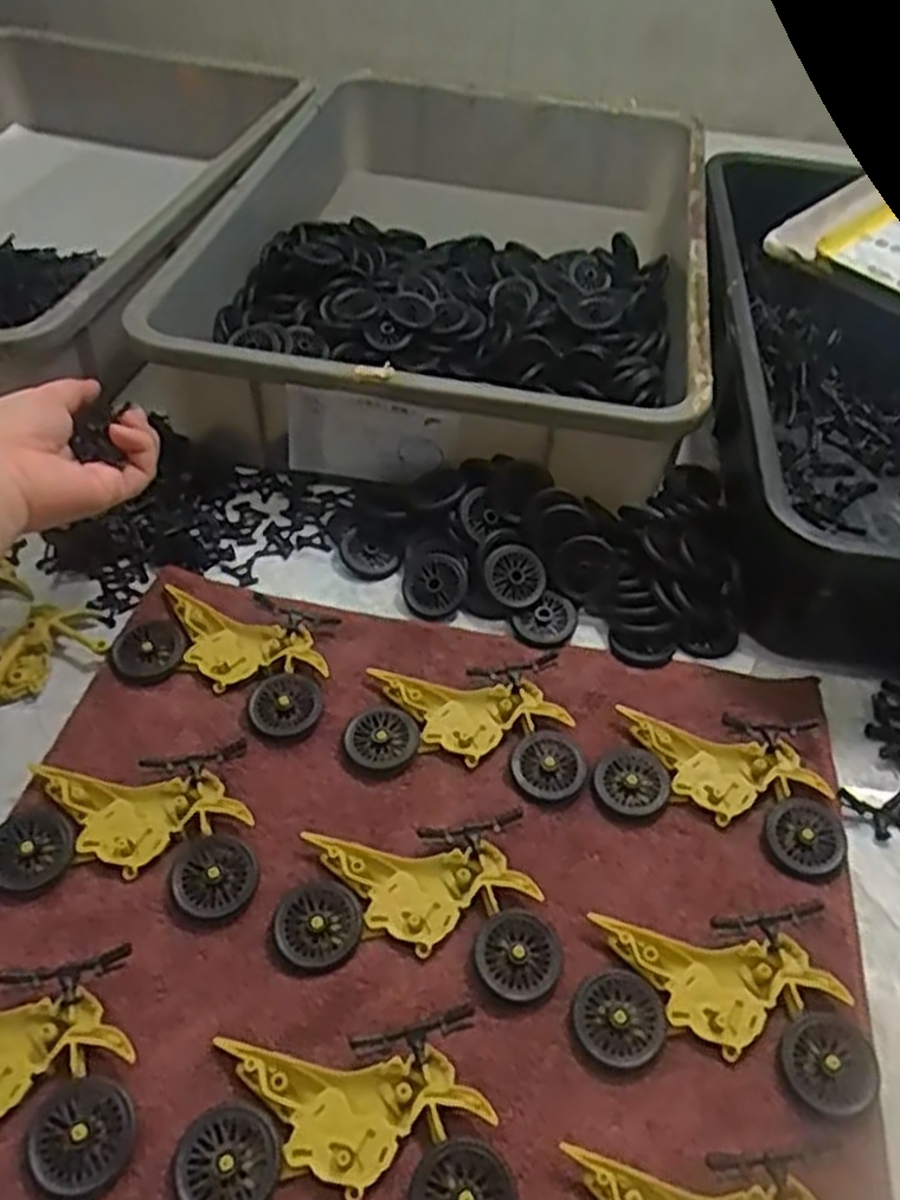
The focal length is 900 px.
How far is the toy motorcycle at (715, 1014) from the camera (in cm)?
37.1
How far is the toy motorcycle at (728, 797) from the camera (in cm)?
44.5
